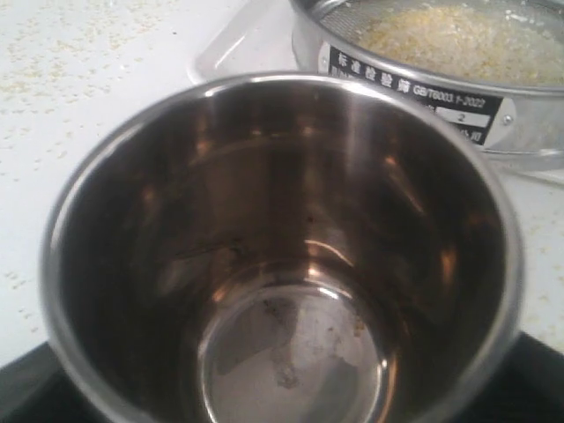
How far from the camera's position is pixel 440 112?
174mm

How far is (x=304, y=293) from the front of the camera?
10.2 cm

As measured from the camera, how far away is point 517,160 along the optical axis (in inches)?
7.20

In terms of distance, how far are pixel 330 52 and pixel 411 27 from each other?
0.241 feet

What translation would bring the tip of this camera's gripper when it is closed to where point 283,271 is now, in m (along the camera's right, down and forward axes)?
(-0.001, -0.005, 0.026)

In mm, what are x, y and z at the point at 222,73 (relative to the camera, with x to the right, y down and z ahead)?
(-35, -72, 264)

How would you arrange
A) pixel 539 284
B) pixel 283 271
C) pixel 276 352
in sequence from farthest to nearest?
pixel 539 284 > pixel 283 271 > pixel 276 352

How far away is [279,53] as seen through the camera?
0.914 ft

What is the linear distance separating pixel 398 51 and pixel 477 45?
0.123ft

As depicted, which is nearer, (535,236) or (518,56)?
(535,236)

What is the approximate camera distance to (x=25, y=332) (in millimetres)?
170

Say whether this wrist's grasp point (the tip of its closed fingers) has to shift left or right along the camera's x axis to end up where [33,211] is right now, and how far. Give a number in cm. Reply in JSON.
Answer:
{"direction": "left", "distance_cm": 11.8}

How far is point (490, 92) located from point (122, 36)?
0.239 meters

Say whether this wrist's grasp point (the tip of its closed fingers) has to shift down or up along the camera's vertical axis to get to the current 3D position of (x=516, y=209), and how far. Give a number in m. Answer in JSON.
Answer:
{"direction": "up", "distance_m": 0.024}

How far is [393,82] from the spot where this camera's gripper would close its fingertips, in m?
0.104

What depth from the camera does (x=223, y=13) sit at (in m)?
0.313

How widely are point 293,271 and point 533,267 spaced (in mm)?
105

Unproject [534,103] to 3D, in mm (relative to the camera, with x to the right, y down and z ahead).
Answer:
(92, -32, 159)

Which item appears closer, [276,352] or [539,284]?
[276,352]

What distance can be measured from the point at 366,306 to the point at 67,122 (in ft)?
0.640

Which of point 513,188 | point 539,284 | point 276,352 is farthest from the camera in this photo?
point 513,188

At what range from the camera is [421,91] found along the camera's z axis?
0.562 feet

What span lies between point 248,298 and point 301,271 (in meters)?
0.020

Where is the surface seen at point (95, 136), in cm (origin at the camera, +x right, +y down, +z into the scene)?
(-10.0, -3.0, 23.5)

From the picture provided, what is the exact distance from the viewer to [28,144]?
9.17 inches

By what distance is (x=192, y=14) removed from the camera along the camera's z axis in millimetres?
313

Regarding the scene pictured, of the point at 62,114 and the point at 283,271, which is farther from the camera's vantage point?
the point at 62,114
